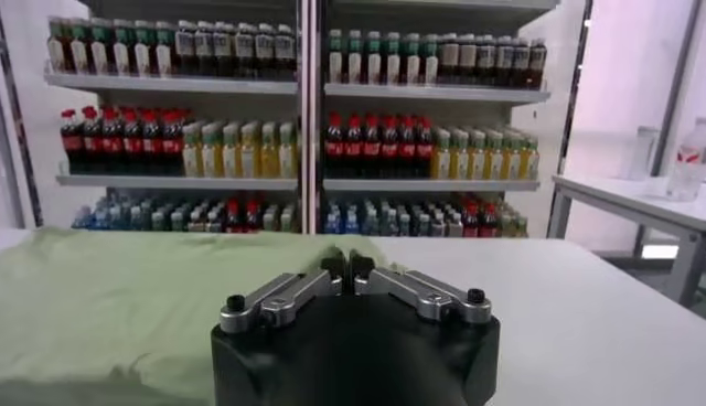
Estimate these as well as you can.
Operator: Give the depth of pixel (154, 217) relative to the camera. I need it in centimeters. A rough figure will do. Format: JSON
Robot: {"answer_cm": 144}
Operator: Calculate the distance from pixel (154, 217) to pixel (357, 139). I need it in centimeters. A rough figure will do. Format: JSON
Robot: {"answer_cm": 86}
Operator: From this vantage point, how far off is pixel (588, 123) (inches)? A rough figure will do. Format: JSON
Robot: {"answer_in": 84}
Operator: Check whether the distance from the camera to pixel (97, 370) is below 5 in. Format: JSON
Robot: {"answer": false}
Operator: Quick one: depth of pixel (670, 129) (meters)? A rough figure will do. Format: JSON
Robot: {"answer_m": 2.08}
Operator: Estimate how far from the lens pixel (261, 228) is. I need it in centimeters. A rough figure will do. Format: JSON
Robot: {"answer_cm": 148}
